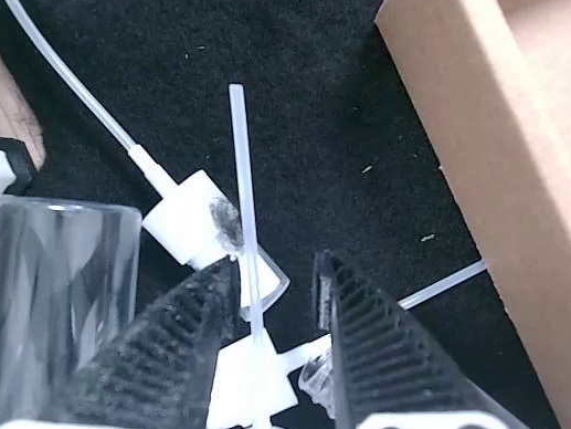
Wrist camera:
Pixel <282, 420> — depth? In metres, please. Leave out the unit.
0.154

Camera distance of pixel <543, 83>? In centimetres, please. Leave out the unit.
16.1

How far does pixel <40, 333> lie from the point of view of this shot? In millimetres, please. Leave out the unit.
126

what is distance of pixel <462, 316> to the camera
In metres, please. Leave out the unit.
0.157

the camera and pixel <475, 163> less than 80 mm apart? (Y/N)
N

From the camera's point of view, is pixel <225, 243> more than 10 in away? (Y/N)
N

